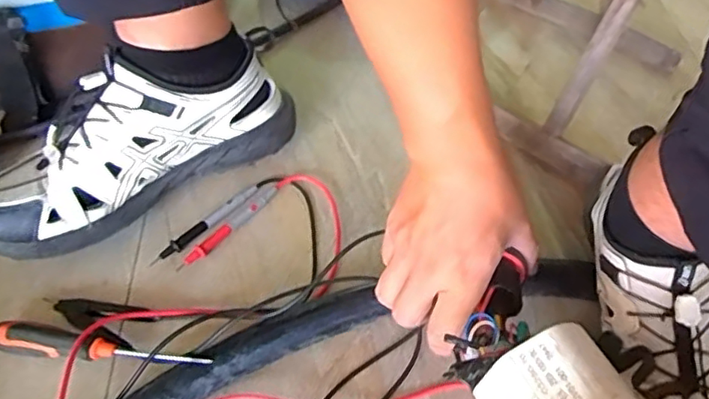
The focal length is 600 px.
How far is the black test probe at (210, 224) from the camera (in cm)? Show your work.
Edges: (150, 264), (258, 187)
Physical size ≈ 11.5 cm
Size in the image = √((258 − 150)² + (264 − 187)²) = 133 px
Depth = focal length × physical size / size in the image = 600 × 11.5 / 133 = 51.9 cm
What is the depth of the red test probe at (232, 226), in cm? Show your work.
Edges: (180, 266), (278, 186)
Physical size ≈ 11.0 cm
Size in the image = √((278 − 180)² + (266 − 186)²) = 127 px
Depth = focal length × physical size / size in the image = 600 × 11.0 / 127 = 52.0 cm
